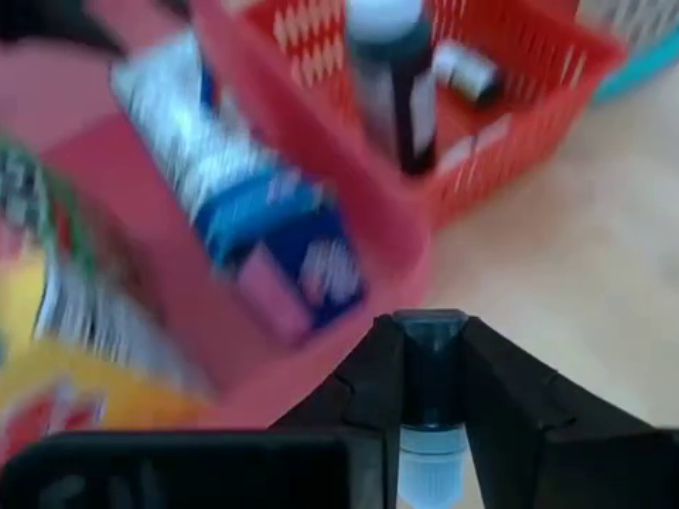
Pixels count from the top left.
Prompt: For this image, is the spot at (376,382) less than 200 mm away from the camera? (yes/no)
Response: yes

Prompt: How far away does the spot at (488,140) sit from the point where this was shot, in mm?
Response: Its depth is about 174 mm.

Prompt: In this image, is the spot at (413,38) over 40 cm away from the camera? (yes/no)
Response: no

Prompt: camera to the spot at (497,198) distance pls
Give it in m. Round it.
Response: It's roughly 0.21 m from the lens.

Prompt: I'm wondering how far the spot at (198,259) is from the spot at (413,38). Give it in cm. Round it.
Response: 14 cm

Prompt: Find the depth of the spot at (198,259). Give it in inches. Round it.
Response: Close to 9 in.

